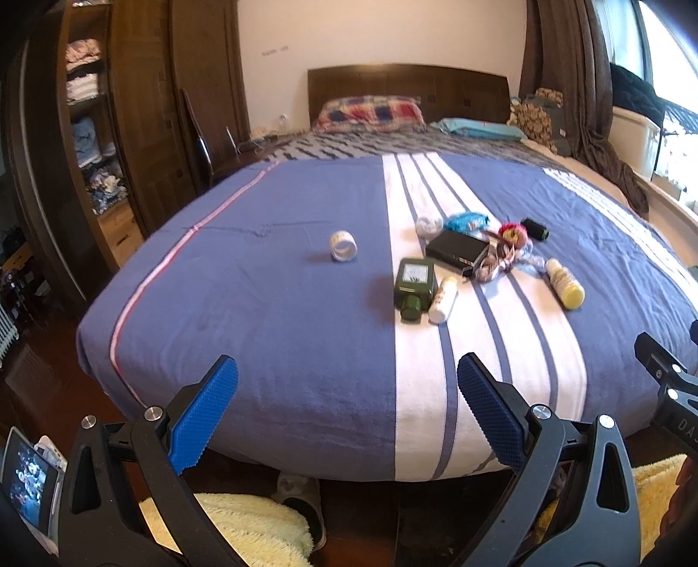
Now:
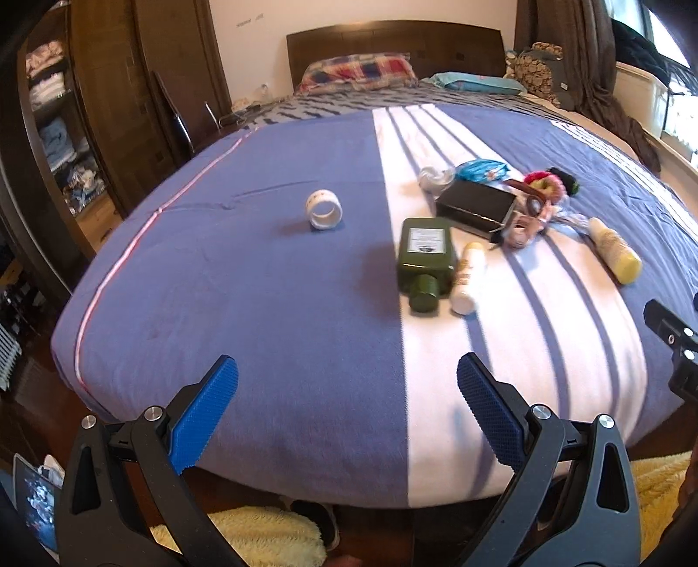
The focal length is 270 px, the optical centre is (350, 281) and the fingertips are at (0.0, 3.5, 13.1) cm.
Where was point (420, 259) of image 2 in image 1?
[410, 286]
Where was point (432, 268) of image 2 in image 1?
[418, 291]
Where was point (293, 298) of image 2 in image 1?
[319, 307]
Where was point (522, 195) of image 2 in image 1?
[494, 241]
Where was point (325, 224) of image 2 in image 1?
[343, 258]
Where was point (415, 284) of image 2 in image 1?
[406, 302]
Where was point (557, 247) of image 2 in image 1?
[516, 281]
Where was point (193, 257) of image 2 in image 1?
[232, 271]
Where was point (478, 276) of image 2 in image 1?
[449, 298]
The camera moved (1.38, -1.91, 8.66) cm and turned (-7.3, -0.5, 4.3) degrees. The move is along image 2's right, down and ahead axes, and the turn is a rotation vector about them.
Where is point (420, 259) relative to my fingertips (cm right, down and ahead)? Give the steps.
Same point in image 1: (410, 286)
Lens distortion: small
With the camera's turn undone = (410, 286) rotated by (7.3, 0.5, -4.3) degrees = (412, 247)
Parallax in y = 247 - 259 = -12 px
Pixels from centre = 247 - 281 = -34 px
Depth = (focal length × move down - pixels from centre × move ahead) / parallax = (270 × (-1.91) - (-34) × 8.66) / (-12) = (-515.7 - (-294.44)) / (-12) = -221.26 / (-12) = 18.4 cm
Right of the camera = (x - centre x) × depth / focal length = (420 - 350) × 18.4 / 270 = 4.8 cm
Down from the camera = (y - centre y) × depth / focal length = (259 - 281) × 18.4 / 270 = -1.5 cm
From the fingertips = (right, down, depth) - fingertips = (4.8, -1.5, 18.4) - (0.0, 3.5, 13.1) = (4.8, -5.0, 5.3) cm
Between the fingers? no
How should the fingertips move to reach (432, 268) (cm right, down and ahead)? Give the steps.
Same point in image 1: (418, 291)
Lens distortion: too large to triangulate
Depth by eye ≈ 17.3 cm
Right of the camera ≈ 5.5 cm
Down from the camera ≈ -0.9 cm
From the fingertips = (right, down, depth) - fingertips = (5.5, -0.9, 17.3) - (0.0, 3.5, 13.1) = (5.5, -4.4, 4.2) cm
Between the fingers? no
